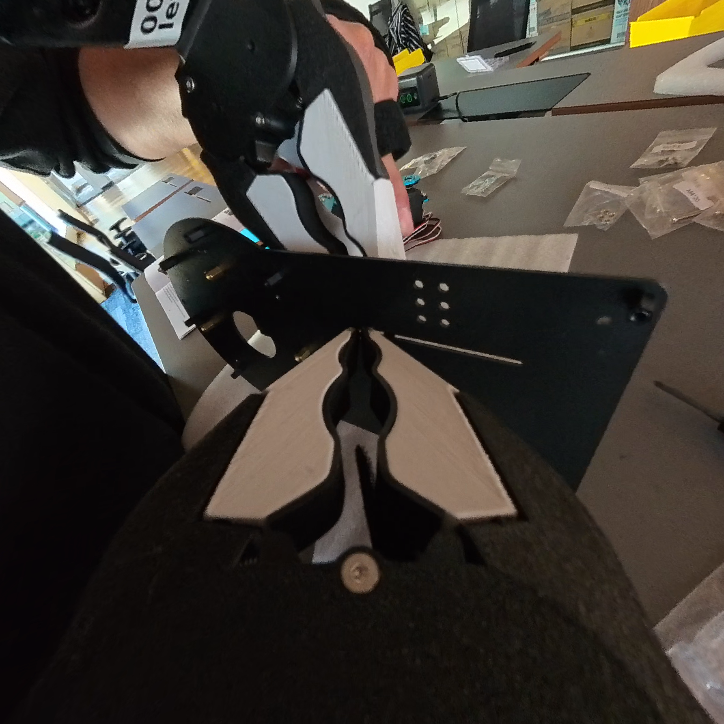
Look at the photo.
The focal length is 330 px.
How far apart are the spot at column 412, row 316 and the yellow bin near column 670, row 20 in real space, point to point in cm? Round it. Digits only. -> 163
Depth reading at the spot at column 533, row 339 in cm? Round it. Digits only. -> 11
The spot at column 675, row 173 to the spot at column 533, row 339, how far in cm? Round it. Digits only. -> 29
